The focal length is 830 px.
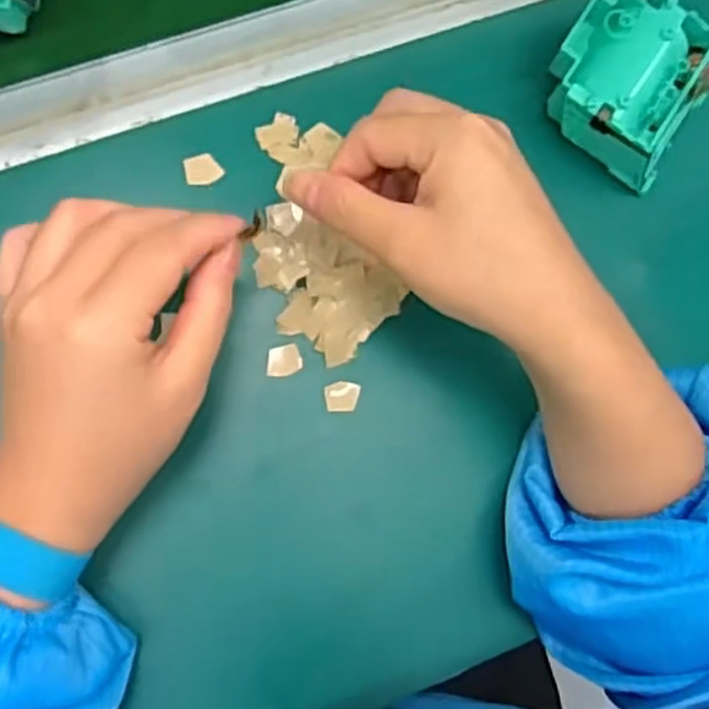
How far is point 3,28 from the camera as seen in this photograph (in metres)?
0.40

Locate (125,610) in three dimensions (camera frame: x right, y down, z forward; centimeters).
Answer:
(-10.8, 12.1, 38.3)

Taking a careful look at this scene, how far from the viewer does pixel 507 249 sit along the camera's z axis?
0.32 meters

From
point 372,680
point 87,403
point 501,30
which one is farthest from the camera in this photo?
point 501,30

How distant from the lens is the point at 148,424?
0.31 m

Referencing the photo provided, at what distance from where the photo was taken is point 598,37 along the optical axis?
422 millimetres

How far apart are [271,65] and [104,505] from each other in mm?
238

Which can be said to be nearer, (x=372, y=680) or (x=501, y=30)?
(x=372, y=680)

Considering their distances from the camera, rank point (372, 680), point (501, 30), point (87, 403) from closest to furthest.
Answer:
point (87, 403) → point (372, 680) → point (501, 30)

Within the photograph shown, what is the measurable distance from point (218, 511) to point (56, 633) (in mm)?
101

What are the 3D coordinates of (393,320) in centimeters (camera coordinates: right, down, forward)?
(1.9, -1.6, 41.4)

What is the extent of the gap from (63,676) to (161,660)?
80 mm

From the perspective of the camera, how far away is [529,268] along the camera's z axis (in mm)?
320

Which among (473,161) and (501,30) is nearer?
(473,161)

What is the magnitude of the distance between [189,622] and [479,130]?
10.05 inches

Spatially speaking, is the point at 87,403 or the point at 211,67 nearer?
the point at 87,403

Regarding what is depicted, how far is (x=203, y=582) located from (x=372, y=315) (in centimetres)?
15.2

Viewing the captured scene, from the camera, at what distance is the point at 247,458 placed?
15.73 inches

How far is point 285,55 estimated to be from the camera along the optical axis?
1.401 feet

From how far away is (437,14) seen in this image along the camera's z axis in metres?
0.44

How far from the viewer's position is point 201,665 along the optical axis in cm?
38.4

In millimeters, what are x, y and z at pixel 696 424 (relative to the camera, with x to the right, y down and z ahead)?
(147, 31, 358)

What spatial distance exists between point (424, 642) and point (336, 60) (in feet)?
0.97
